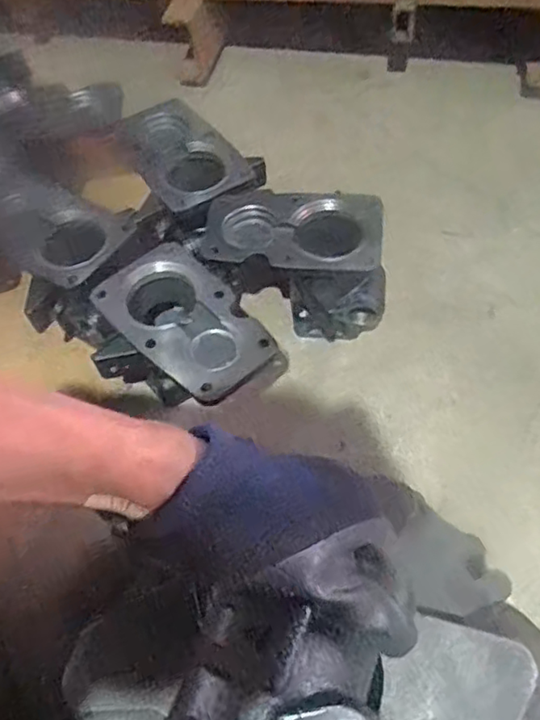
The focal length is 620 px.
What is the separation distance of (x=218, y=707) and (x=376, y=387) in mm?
446

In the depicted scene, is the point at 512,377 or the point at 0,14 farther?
the point at 0,14

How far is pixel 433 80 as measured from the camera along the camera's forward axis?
96.6 centimetres

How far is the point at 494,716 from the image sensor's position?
0.358m

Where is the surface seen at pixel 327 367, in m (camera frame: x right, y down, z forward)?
(0.065, 0.009, 0.701)

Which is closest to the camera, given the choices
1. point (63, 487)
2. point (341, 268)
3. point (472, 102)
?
point (63, 487)

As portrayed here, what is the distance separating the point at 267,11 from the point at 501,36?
34.5 centimetres

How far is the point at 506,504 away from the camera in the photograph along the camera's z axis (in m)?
0.621

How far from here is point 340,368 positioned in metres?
0.698

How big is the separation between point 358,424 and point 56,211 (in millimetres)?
413

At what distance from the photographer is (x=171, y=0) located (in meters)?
0.941

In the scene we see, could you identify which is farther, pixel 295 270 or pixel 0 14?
pixel 0 14

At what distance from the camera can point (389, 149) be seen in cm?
90.0

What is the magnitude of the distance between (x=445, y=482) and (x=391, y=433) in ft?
0.243

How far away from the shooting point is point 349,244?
647 millimetres

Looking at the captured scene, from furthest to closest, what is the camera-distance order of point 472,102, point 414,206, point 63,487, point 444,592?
point 472,102
point 414,206
point 444,592
point 63,487

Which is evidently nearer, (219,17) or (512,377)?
(512,377)

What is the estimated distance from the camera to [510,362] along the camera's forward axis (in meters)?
0.697

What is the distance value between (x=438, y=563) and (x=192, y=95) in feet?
2.663

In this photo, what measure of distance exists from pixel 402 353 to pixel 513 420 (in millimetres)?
139

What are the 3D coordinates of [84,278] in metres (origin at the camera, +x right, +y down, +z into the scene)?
(-0.194, -0.085, 0.646)

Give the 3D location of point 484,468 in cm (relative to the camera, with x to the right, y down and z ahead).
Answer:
(22.4, 11.3, 64.2)

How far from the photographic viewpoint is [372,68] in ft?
3.247
